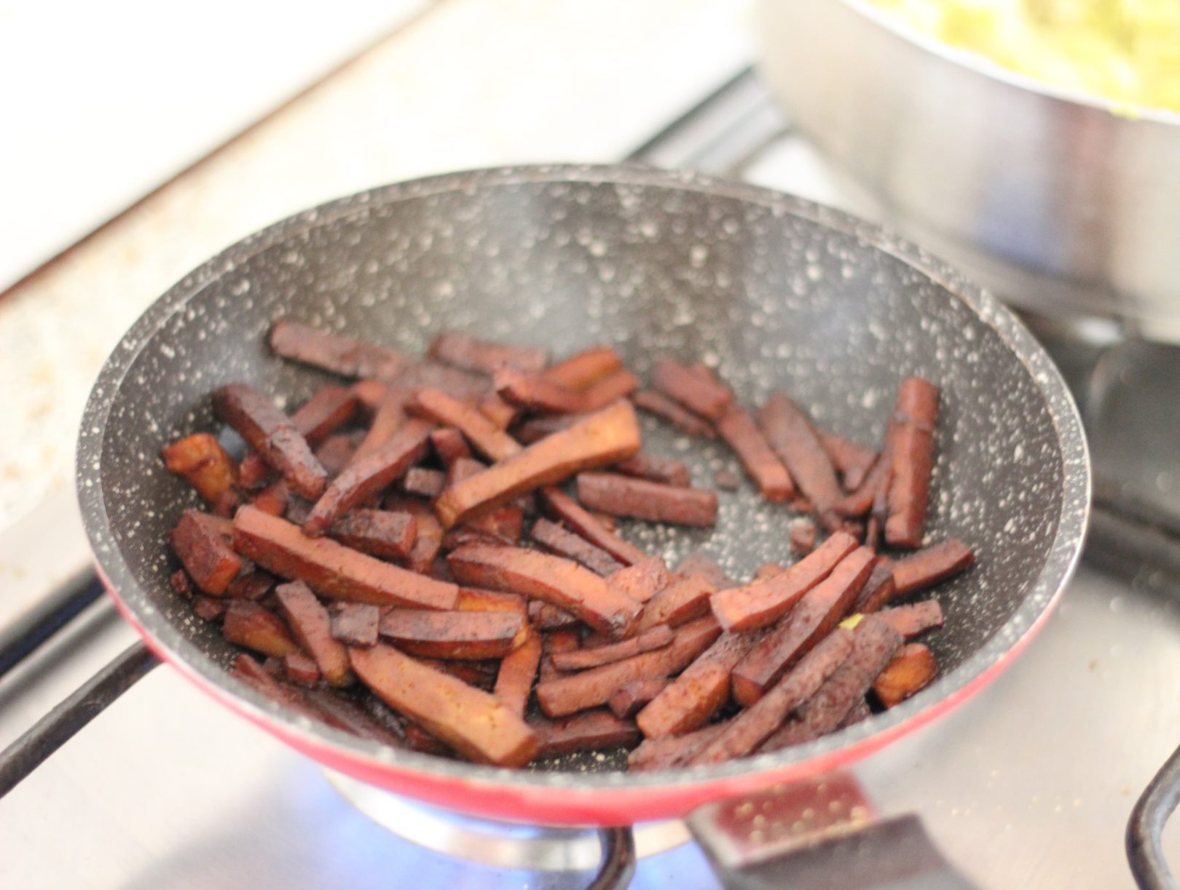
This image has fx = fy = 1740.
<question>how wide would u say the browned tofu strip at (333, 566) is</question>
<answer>0.5 inches</answer>
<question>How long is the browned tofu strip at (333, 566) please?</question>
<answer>2.1 inches</answer>
